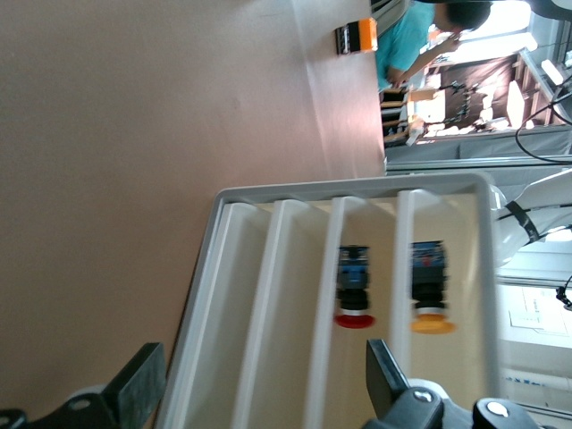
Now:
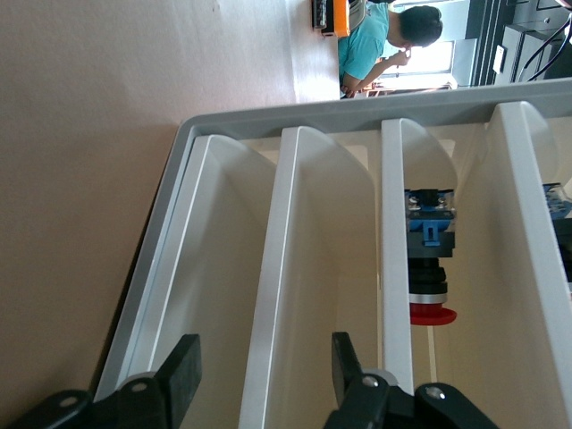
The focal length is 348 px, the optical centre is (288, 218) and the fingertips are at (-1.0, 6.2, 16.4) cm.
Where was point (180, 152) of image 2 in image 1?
[215, 215]
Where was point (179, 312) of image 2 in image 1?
[217, 312]
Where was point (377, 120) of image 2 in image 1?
[332, 195]
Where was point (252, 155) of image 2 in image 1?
[261, 212]
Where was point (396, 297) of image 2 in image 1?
[323, 315]
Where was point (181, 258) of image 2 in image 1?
[217, 280]
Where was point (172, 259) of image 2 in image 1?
[210, 284]
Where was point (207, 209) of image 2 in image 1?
[235, 245]
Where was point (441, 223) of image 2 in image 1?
[361, 268]
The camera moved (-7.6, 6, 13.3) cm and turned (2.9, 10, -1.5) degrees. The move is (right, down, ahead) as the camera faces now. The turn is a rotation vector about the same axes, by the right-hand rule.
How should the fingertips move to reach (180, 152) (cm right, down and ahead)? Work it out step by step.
Match in image 1: (215, 215)
Lens distortion: small
Without the rotation = (215, 215) rotated by (-2.9, -10, 1.5) degrees = (148, 230)
Shift in y = 230 − 152 = 78 px
Pixels from centre = 230 − 218 = 12 px
Depth = (focal length × move down − pixels from centre × move ahead) / shift = (348 × 6 − 12 × 13.3) / 78 = (2088 − 159.6) / 78 = 1928.4 / 78 = 24.7 cm
Right of the camera = (x − centre x) × depth / focal length = (180 − 288) × 24.7 / 348 = -7.7 cm
Down from the camera = (y − centre y) × depth / focal length = (152 − 218) × 24.7 / 348 = -4.7 cm
From the fingertips = (right, down, depth) − fingertips = (-7.7, -4.7, 24.7) − (-1.0, 6.2, 16.4) = (-6.7, -10.9, 8.3) cm
Is that point where the fingertips would close? no
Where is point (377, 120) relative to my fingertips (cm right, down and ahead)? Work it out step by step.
Match in image 1: (332, 195)
Lens distortion: small
Without the rotation = (332, 195) rotated by (-2.9, -10, 1.5) degrees = (271, 213)
Shift in x = 271 − 377 = -106 px
Pixels from centre = 271 − 288 = -17 px
Depth = (focal length × move right − pixels from centre × move ahead) / shift = (348 × (-7.6) − (-17) × 13.3) / (-106) = (-2644.8 − (-226.1)) / (-106) = -2418.7 / (-106) = 22.8 cm
Right of the camera = (x − centre x) × depth / focal length = (377 − 288) × 22.8 / 348 = 5.8 cm
Down from the camera = (y − centre y) × depth / focal length = (120 − 218) × 22.8 / 348 = -6.4 cm
From the fingertips = (right, down, depth) − fingertips = (5.8, -6.4, 22.8) − (-1.0, 6.2, 16.4) = (6.8, -12.6, 6.4) cm
Is that point where the fingertips would close? no
